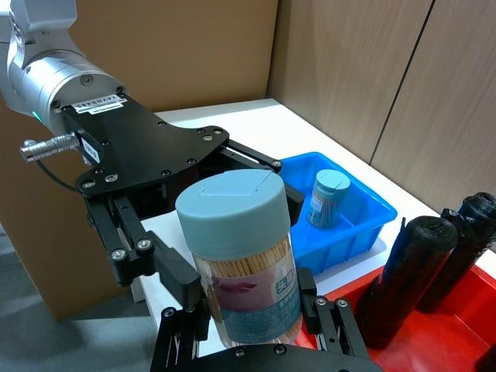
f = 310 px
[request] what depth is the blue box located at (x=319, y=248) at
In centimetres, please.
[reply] It's roughly 34.8 cm from the lens.
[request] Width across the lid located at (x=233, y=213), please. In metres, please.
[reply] Looks like 0.041 m.
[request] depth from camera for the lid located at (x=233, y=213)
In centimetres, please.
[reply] It's roughly 10.7 cm from the lens.
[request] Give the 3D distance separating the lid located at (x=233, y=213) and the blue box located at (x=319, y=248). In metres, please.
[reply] Best guess: 0.264 m.
